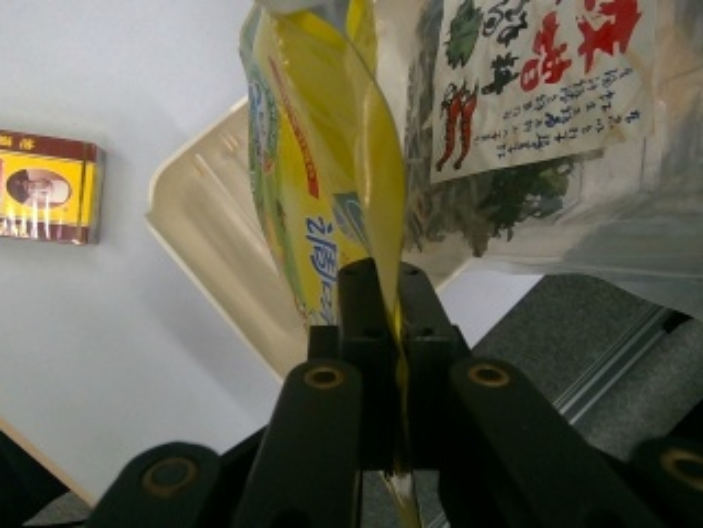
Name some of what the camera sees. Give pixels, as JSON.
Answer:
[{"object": "pouch", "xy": [324, 166]}]

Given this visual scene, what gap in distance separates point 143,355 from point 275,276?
0.099 m

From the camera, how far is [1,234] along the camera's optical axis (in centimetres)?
25.9

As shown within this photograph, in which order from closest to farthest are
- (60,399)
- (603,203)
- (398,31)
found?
(603,203) < (60,399) < (398,31)

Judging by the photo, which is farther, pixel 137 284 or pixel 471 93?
pixel 137 284

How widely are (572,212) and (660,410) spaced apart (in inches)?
51.98

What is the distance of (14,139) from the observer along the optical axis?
10.12 inches

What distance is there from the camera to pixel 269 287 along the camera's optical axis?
1.025ft

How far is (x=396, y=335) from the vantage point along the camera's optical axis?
81mm

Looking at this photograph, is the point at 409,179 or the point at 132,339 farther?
the point at 132,339

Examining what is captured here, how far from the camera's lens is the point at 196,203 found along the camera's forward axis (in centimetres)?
29.6

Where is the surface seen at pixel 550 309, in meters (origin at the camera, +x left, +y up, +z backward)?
(-0.465, -0.106, -1.132)

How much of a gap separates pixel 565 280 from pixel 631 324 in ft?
0.715

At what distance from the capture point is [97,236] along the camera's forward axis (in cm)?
29.0

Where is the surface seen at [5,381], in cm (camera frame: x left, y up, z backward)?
(21.2, -7.2, -28.4)

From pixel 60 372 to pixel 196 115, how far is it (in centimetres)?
18.3

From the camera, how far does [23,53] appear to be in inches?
10.83

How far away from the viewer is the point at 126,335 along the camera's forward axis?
301mm
